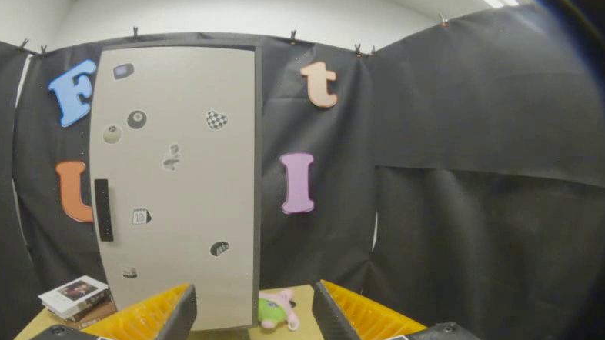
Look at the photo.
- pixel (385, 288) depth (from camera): 1149 millimeters
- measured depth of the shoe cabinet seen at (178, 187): 482 millimeters
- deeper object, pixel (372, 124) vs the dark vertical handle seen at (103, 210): Pixel (372, 124)
